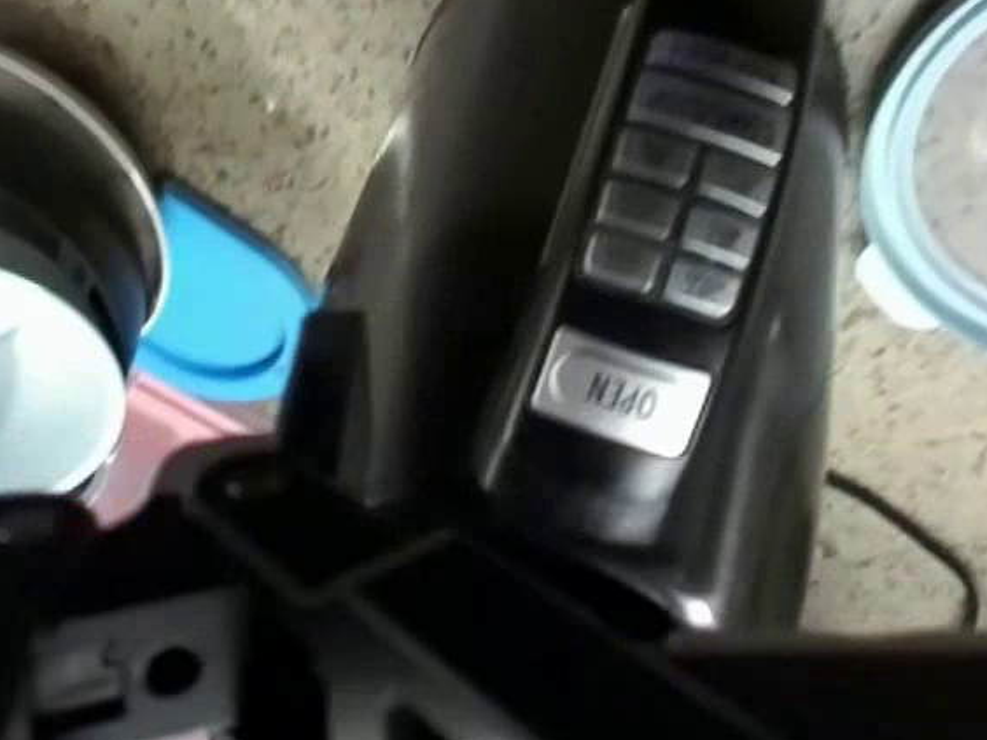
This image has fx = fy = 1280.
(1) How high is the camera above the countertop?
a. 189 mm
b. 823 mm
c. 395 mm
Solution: c
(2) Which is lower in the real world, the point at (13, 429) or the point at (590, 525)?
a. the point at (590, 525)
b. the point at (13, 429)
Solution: b
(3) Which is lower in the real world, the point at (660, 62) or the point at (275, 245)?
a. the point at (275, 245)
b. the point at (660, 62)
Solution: a
